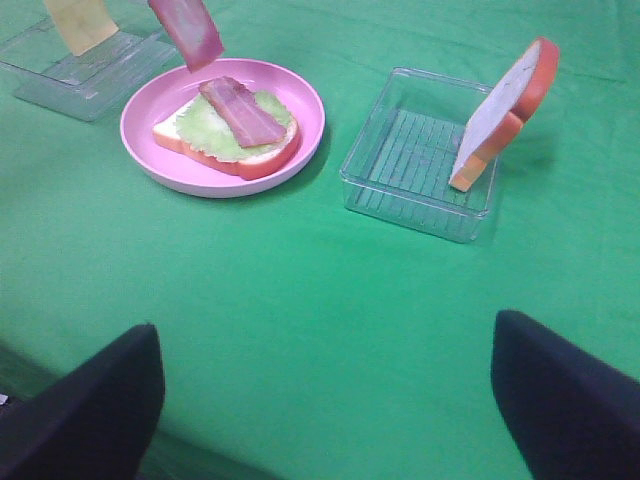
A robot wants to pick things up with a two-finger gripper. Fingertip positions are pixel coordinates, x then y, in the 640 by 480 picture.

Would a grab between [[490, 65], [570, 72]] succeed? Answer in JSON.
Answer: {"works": true}

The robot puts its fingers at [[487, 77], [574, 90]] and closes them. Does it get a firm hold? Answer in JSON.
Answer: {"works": true}

